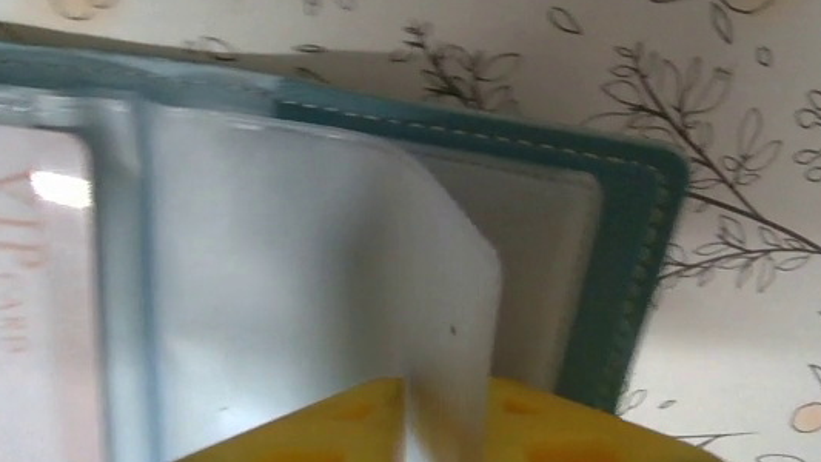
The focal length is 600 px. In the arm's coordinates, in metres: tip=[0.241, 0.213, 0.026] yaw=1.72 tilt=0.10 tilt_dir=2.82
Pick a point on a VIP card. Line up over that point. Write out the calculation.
VIP card: pixel (10, 270)
Going straight down, the gripper lands at: (437, 404)
Offset right in the image ≈ -0.062 m
Offset up in the image ≈ 0.024 m
Image right, in the arm's axes = (cos(yaw), sin(yaw)) = (cos(1.72), sin(1.72)) = (-0.149, 0.989)
Image up, in the arm's axes = (-sin(yaw), cos(yaw)) = (-0.989, -0.149)
Move = offset right × image right + offset up × image up = -0.062 × (-0.149, 0.989) + 0.024 × (-0.989, -0.149) = (-0.014, -0.065) m
New position = tip + move = (0.241, 0.213) + (-0.014, -0.065) = (0.227, 0.148) m
Distance to move = √((-0.014)² + (-0.065)²) = 0.066 m
Already lined up (within 0.02 m)? 0.066 ≥ 0.02, so no
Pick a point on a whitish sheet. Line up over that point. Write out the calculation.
Whitish sheet: pixel (335, 270)
Going straight down, the gripper lands at: (437, 404)
Offset right in the image ≈ -0.015 m
Offset up in the image ≈ 0.018 m
Image right, in the arm's axes = (cos(yaw), sin(yaw)) = (cos(1.72), sin(1.72)) = (-0.149, 0.989)
Image up, in the arm's axes = (-sin(yaw), cos(yaw)) = (-0.989, -0.149)
Move = offset right × image right + offset up × image up = -0.015 × (-0.149, 0.989) + 0.018 × (-0.989, -0.149) = (-0.016, -0.018) m
New position = tip + move = (0.241, 0.213) + (-0.016, -0.018) = (0.225, 0.195) m
Distance to move = √((-0.016)² + (-0.018)²) = 0.024 m
Already lined up (within 0.02 m)? 0.024 ≥ 0.02, so no
